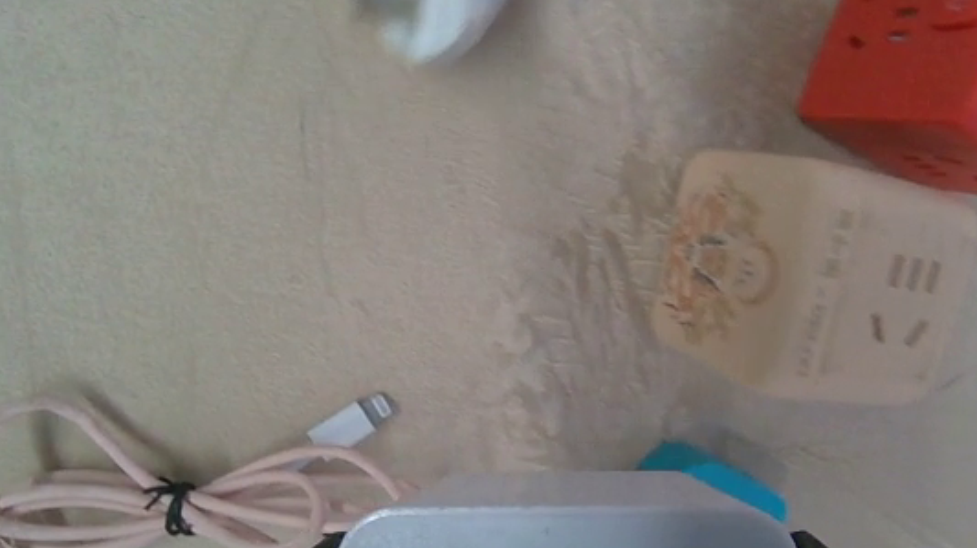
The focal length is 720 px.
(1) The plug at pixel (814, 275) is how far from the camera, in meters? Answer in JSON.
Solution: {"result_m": 0.16}
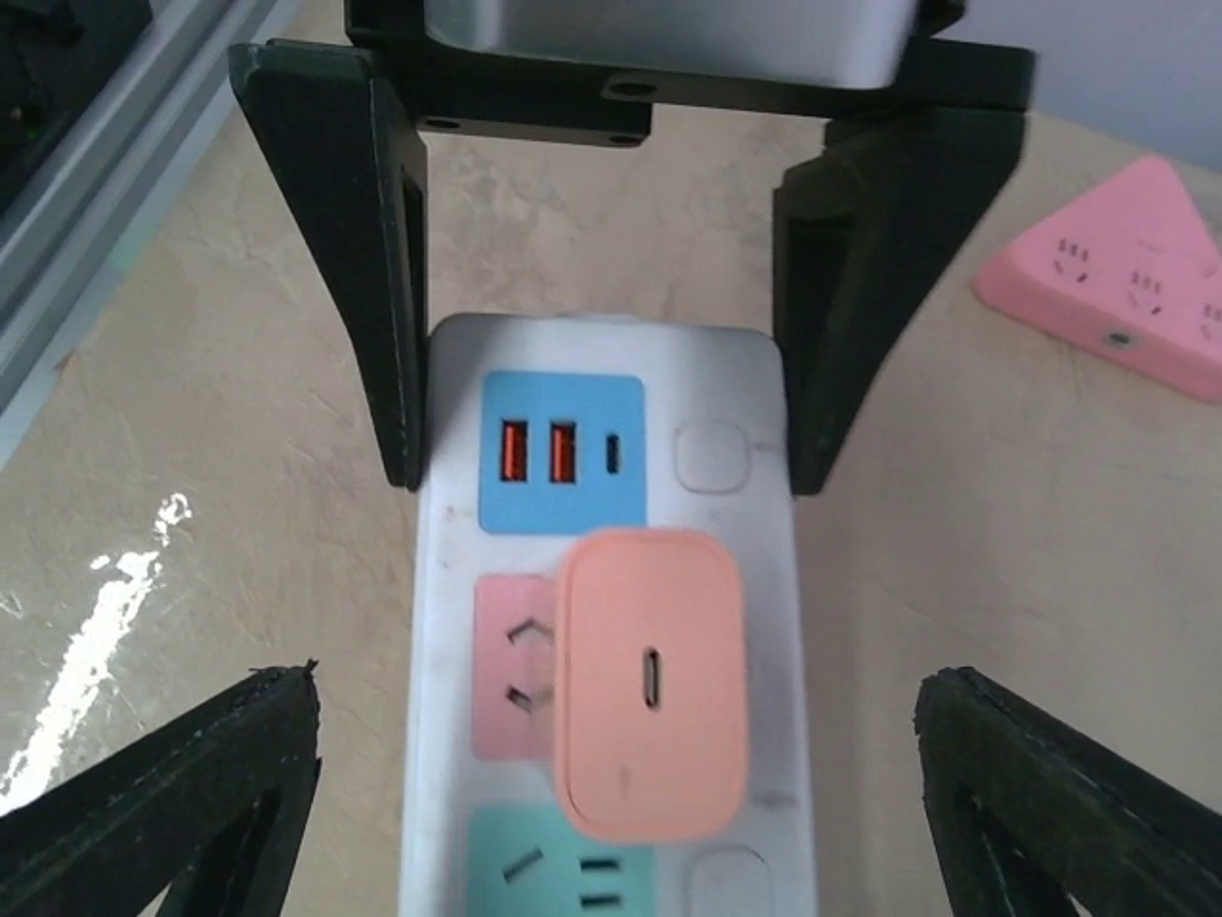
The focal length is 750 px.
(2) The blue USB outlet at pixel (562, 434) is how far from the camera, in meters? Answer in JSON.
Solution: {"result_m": 0.15}
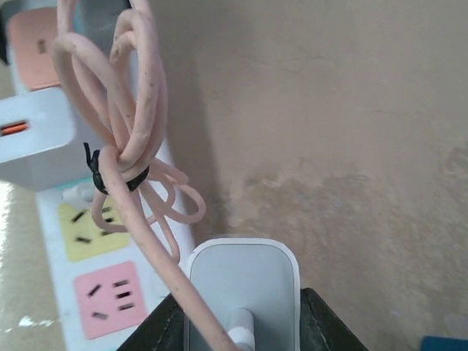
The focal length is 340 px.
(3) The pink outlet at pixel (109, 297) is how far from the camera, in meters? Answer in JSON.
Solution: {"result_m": 0.18}
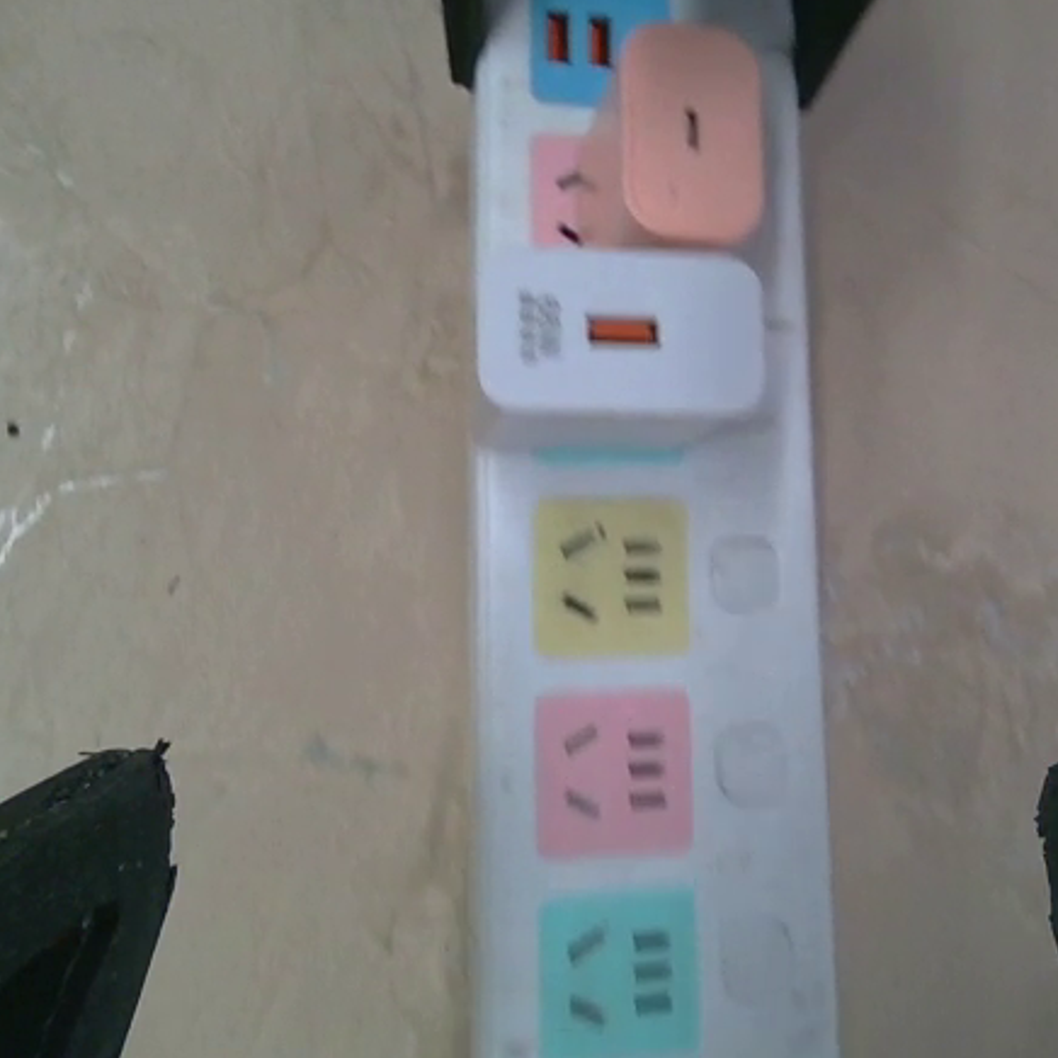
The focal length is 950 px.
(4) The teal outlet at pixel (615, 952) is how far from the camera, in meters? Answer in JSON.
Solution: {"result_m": 0.20}
